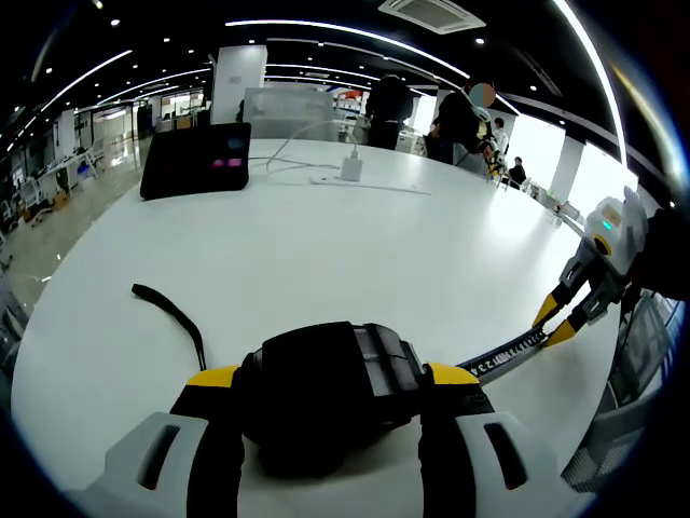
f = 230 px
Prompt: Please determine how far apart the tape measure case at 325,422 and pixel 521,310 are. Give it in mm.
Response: about 307mm

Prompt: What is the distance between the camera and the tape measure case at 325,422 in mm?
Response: about 63mm

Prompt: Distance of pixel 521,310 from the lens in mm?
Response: about 235mm

